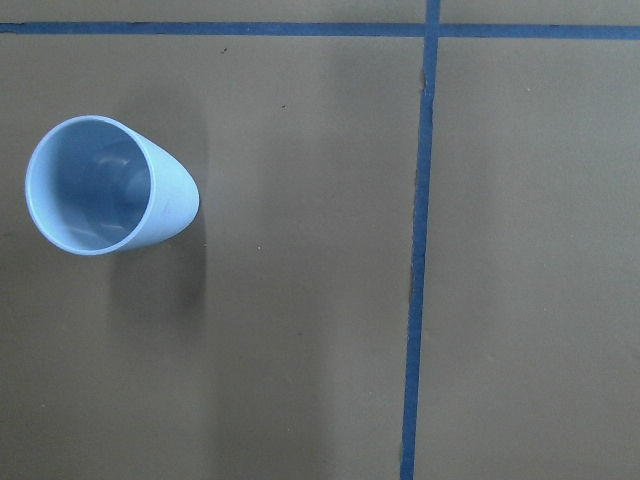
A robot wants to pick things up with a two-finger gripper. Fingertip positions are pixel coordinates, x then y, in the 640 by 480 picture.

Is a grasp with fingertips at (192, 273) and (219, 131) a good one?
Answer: No

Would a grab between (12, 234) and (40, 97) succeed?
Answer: No

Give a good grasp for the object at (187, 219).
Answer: [[118, 259], [143, 127]]

